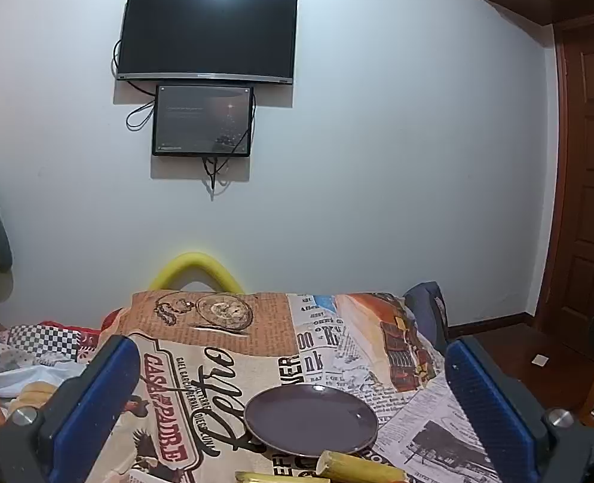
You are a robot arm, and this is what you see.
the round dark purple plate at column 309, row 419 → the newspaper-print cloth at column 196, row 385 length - 0.20 meters.
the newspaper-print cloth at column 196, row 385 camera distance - 0.58 meters.
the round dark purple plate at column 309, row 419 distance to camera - 0.51 meters.
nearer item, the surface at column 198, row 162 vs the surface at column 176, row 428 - The surface at column 176, row 428.
